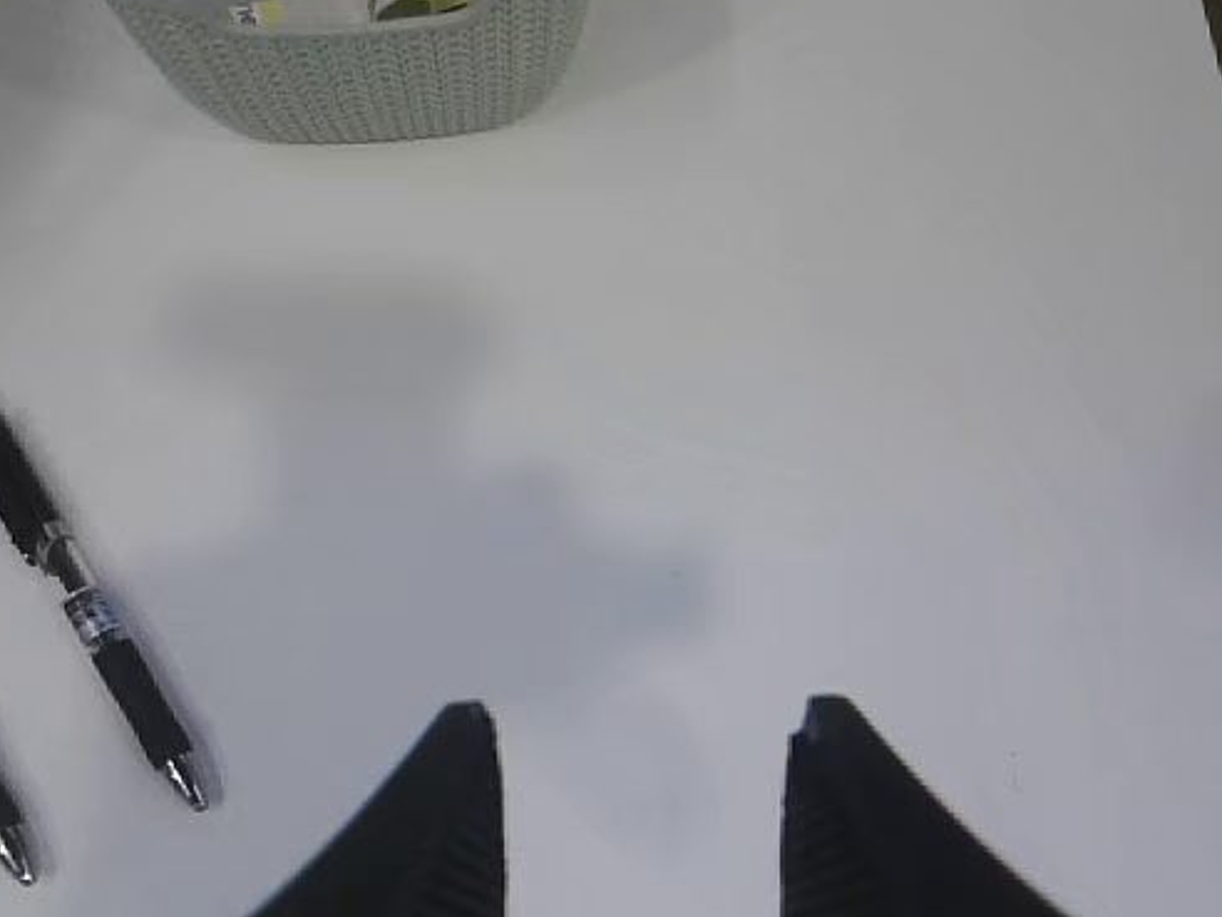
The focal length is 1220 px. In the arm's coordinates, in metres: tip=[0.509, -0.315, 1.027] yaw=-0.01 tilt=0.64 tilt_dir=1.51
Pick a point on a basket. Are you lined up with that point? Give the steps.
Basket: at (336, 43)
Where the gripper would land if lowered straight down: (593, 742)
Gap right in the picture ≈ -0.072 m
Gap up in the picture ≈ 0.193 m
Picture right, in the arm's axes = (cos(yaw), sin(yaw)) = (cos(-0.01), sin(-0.01)) = (1.000, -0.010)
Picture up, in the arm's axes = (-sin(yaw), cos(yaw)) = (0.010, 1.000)
Move = gap right × picture right + gap up × picture up = -0.072 × (1.000, -0.010) + 0.193 × (0.010, 1.000) = (-0.070, 0.194) m
Goal = tip + move = (0.509, -0.315) + (-0.070, 0.194) = (0.439, -0.121) m
Distance to move = √((-0.070)² + 0.194²) = 0.206 m
Lined up (within 0.02 m)? 0.206 ≥ 0.02, so no
